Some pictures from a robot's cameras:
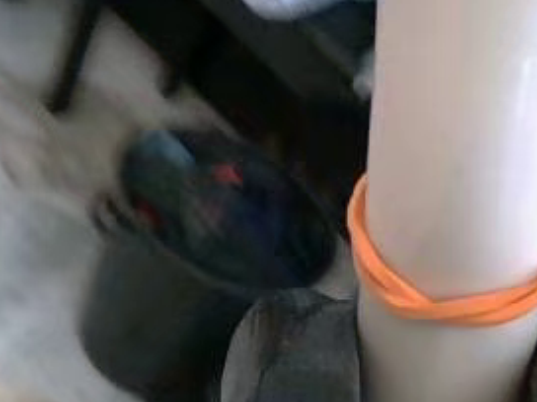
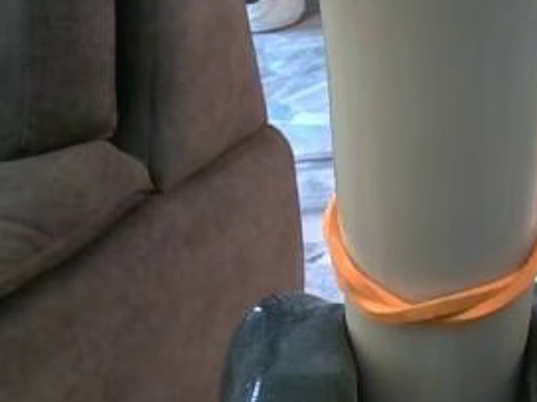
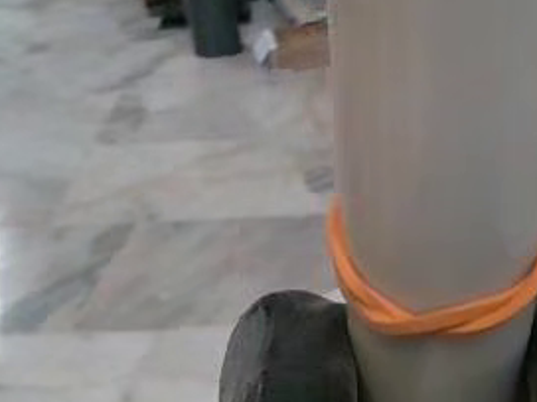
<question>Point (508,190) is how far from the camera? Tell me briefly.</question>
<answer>Point (508,190) lies at roughly 67 mm from the camera.</answer>
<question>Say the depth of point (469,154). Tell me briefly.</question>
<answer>The camera sees point (469,154) at a depth of 65 mm.</answer>
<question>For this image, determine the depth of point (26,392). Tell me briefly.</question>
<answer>The depth of point (26,392) is 1172 mm.</answer>
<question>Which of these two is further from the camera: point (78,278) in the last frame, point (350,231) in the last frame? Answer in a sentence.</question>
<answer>As for point (78,278) in the last frame and point (350,231) in the last frame, the farther away is point (78,278) in the last frame.</answer>
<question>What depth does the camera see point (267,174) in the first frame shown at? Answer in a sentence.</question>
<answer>Point (267,174) in the first frame shown lies at roughly 1061 mm from the camera.</answer>
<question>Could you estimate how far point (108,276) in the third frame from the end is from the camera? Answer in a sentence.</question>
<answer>Along the camera's viewing axis, point (108,276) in the third frame from the end is 995 mm out.</answer>
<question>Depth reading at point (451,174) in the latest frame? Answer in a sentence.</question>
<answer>Point (451,174) in the latest frame sits 65 mm from the camera.</answer>
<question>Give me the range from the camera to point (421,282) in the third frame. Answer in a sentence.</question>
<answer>The range from the camera to point (421,282) in the third frame is 71 mm.</answer>
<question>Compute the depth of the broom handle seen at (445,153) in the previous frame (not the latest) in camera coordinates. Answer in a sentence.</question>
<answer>The broom handle seen at (445,153) in the previous frame (not the latest) sits 67 mm from the camera.</answer>
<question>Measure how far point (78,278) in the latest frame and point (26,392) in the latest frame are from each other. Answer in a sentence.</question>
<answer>The estimated distance from point (26,392) in the latest frame to point (78,278) in the latest frame is 263 mm.</answer>
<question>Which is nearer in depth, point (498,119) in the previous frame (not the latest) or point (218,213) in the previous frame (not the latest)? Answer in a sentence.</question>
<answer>Measured from the camera, the closer of point (498,119) in the previous frame (not the latest) and point (218,213) in the previous frame (not the latest) is point (498,119) in the previous frame (not the latest).</answer>
